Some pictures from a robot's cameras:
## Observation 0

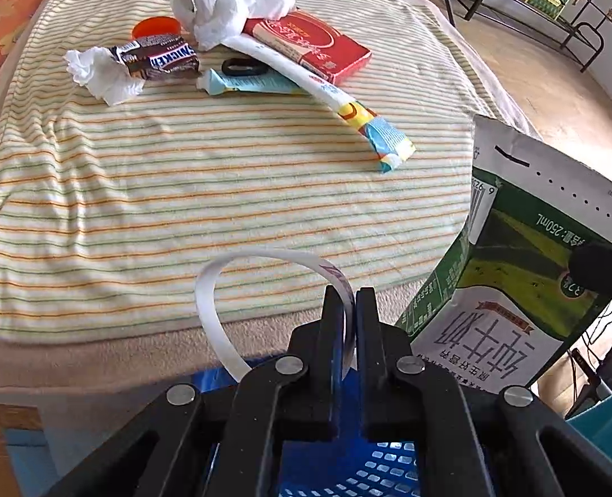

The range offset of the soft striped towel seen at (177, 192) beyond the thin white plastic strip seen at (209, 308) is 8.5 centimeters.
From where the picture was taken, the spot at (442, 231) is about 25.8 centimeters away.
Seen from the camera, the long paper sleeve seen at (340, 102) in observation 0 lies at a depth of 25.3 centimeters.
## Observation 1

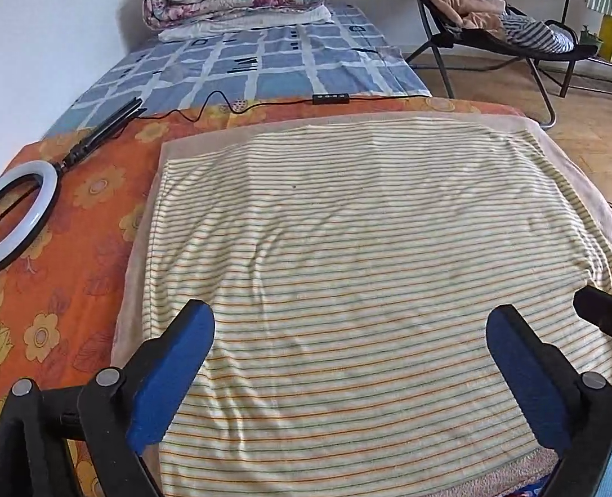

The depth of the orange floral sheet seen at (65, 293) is 34.8 centimeters.
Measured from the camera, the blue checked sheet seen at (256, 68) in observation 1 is 79.2 centimeters away.
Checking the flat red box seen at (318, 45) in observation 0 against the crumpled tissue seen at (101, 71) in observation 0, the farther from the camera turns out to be the flat red box.
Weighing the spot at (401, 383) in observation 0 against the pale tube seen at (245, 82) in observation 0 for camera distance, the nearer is the spot at (401, 383) in observation 0.
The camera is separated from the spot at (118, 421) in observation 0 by 15.1 centimeters.
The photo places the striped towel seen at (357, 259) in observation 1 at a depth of 34.5 centimeters.
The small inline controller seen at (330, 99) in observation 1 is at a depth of 58.5 centimeters.
